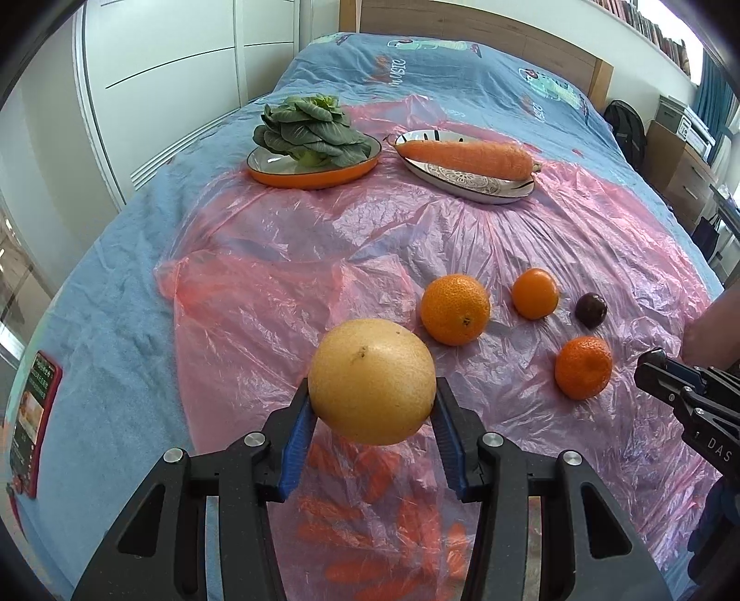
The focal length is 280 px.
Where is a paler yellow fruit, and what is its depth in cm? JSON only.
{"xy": [371, 374], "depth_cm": 9.0}
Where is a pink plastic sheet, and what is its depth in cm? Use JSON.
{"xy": [263, 270], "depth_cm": 19.1}
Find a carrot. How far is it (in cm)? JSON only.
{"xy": [494, 159], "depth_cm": 28.4}
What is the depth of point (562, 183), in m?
0.338
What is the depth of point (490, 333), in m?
0.182
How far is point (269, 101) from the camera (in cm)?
54.0
